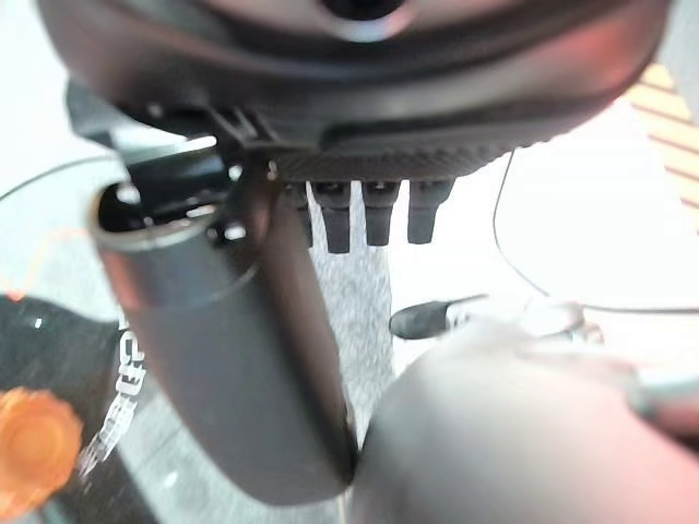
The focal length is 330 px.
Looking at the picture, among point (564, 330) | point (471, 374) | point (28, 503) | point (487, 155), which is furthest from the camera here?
point (28, 503)

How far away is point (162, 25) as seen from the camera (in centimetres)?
3.6

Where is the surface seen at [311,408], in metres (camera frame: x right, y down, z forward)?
(-0.007, 0.025, 0.060)

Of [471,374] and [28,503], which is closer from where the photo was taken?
[471,374]

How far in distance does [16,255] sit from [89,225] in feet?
1.25

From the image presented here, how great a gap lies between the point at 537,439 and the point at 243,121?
8.4 centimetres

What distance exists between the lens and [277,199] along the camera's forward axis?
0.05 m

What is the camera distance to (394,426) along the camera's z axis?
90 millimetres

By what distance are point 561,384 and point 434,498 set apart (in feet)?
0.16

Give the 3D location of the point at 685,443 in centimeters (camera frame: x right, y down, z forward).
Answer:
(6.9, 3.6, 6.6)

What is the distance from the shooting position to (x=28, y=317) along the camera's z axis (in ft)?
0.97

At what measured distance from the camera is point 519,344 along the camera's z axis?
0.12m

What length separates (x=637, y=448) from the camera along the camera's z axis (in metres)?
0.07

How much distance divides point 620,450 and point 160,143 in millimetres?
99

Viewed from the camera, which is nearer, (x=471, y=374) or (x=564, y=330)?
(x=471, y=374)

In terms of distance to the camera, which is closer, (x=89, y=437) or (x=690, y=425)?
(x=690, y=425)

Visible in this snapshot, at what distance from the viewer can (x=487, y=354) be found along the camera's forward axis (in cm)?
11.2

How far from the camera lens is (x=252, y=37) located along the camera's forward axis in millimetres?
38

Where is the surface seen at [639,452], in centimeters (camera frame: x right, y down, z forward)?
(5.7, 3.6, 6.4)

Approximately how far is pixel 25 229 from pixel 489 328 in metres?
0.40

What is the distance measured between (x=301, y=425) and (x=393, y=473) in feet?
0.10

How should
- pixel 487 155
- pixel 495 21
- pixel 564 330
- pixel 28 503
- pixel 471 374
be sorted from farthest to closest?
pixel 28 503
pixel 564 330
pixel 471 374
pixel 487 155
pixel 495 21

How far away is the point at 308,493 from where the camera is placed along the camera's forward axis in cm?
7.2
